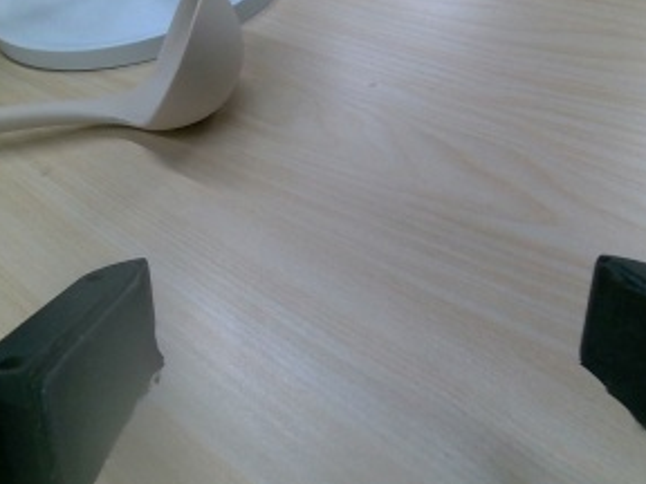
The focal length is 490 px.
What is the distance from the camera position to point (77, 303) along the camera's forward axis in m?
0.08

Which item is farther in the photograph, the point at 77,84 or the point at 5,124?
the point at 77,84

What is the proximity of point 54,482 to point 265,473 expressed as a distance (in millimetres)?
82

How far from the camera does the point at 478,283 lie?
164 mm

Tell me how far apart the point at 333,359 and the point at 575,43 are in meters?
0.21

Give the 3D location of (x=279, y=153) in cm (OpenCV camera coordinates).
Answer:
(-1.9, -3.9, 21.7)

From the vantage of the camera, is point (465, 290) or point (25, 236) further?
point (25, 236)

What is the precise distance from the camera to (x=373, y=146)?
0.21 meters

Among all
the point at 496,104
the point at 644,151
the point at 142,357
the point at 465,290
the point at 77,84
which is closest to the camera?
the point at 142,357

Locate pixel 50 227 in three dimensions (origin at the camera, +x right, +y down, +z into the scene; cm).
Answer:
(-11.4, -0.6, 20.4)

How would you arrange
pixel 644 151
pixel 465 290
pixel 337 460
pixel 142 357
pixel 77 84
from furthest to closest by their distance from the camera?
pixel 77 84, pixel 644 151, pixel 465 290, pixel 337 460, pixel 142 357

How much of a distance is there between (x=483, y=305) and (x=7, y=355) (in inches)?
5.26

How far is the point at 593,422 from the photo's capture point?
132 mm

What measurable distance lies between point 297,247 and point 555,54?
0.17m

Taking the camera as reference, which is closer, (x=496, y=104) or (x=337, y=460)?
(x=337, y=460)

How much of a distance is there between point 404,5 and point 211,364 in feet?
0.78

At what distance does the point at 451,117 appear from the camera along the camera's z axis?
219mm

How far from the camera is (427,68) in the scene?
24.5cm

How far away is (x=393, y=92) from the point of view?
23.6cm

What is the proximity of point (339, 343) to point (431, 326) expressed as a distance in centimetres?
3.0

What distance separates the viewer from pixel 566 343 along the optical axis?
0.15 metres

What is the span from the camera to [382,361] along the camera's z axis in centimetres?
15.0

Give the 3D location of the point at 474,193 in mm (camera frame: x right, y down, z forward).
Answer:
(59, -19, 189)
